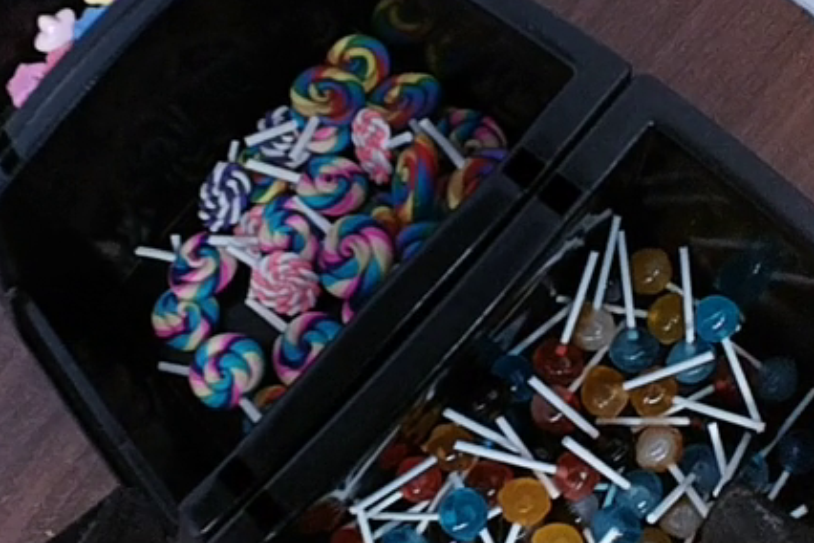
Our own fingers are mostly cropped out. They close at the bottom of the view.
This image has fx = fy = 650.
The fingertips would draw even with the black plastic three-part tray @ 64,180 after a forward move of 10.0 centimetres.
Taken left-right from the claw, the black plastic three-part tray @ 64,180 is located 11.1 centimetres to the left.
